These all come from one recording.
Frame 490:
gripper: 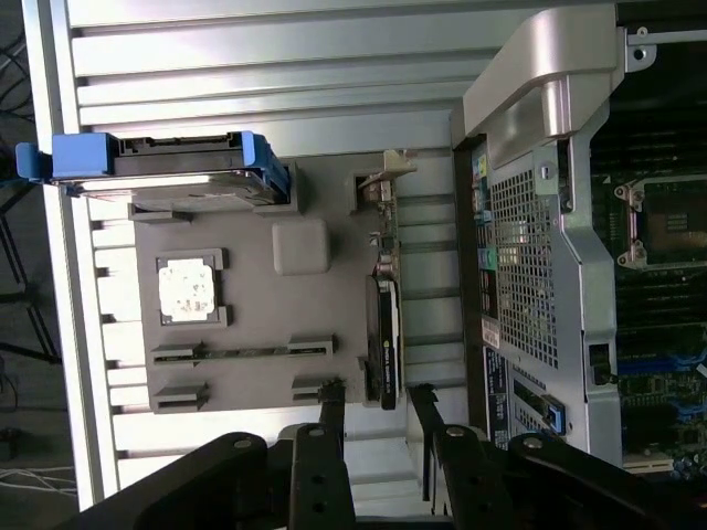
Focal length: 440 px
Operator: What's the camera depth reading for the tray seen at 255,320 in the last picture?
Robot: 0.37 meters
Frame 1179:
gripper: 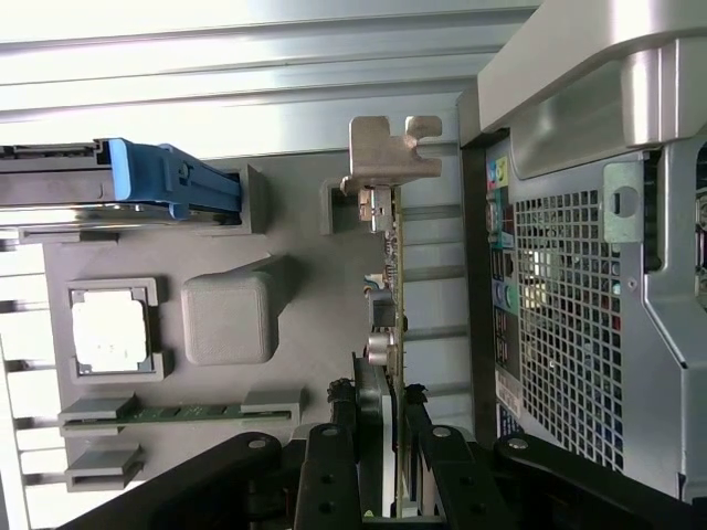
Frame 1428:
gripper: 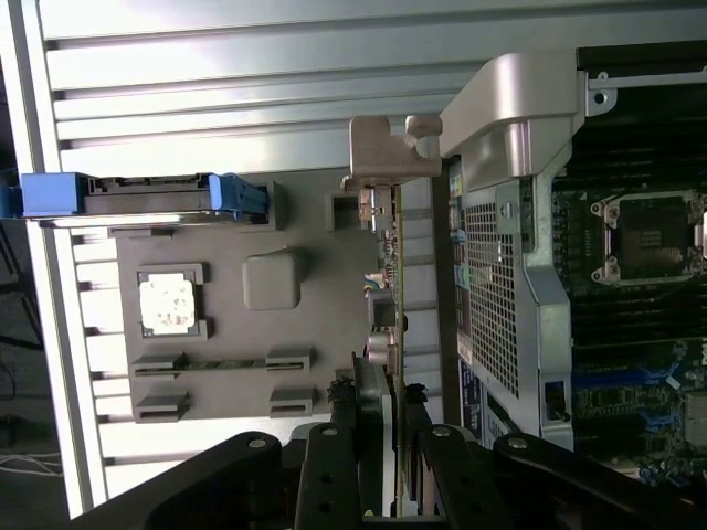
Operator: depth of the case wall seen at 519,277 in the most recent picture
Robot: 0.23 meters
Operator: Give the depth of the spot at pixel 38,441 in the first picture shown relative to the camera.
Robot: 1.26 meters
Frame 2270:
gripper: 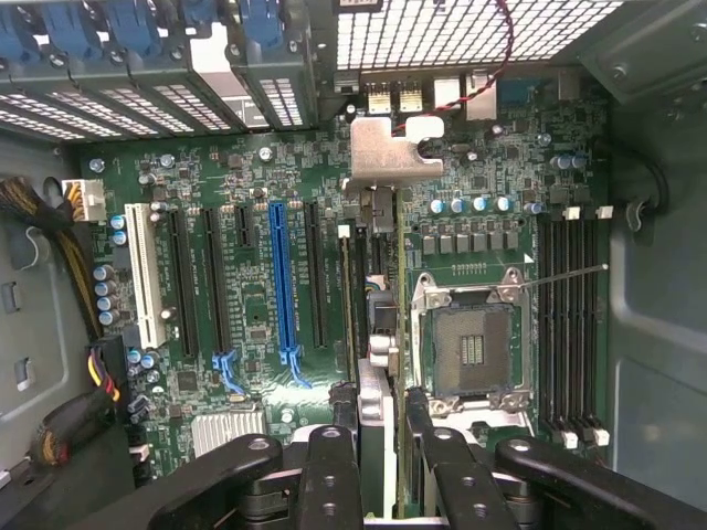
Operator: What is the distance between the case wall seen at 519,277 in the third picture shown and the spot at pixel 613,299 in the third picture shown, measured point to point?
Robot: 0.19 meters
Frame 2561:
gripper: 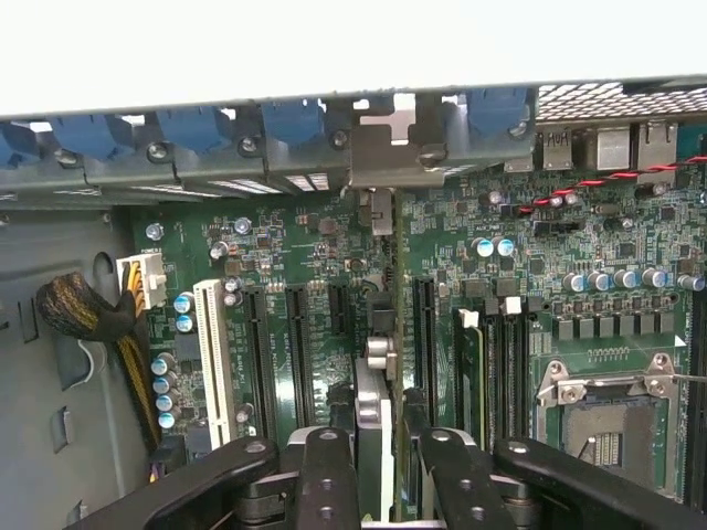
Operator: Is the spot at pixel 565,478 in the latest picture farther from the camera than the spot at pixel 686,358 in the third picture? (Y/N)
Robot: N
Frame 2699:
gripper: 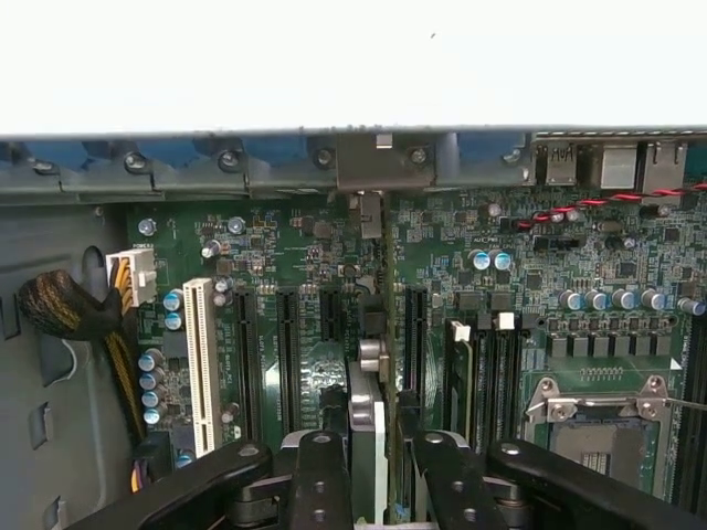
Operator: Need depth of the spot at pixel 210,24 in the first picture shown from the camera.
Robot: 0.36 meters
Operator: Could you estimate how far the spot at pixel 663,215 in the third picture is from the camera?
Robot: 0.36 meters
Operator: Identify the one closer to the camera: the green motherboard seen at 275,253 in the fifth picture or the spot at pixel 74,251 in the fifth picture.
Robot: the spot at pixel 74,251 in the fifth picture
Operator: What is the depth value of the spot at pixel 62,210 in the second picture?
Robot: 0.13 meters
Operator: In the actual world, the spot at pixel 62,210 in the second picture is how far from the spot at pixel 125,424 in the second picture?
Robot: 0.18 meters
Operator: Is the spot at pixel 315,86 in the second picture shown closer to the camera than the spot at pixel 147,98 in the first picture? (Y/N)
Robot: Y
